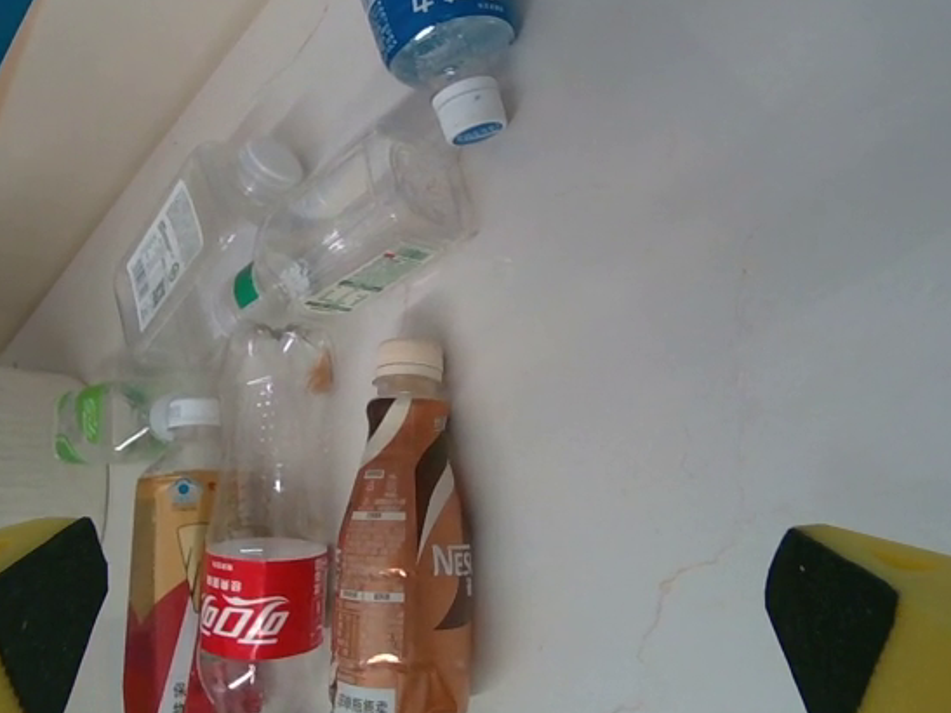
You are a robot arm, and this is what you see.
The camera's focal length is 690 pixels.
In reality, the cap seen at (470,110) is 2.9 cm wide.
The z-distance from the camera to the cap seen at (470,110) is 30.6 cm.
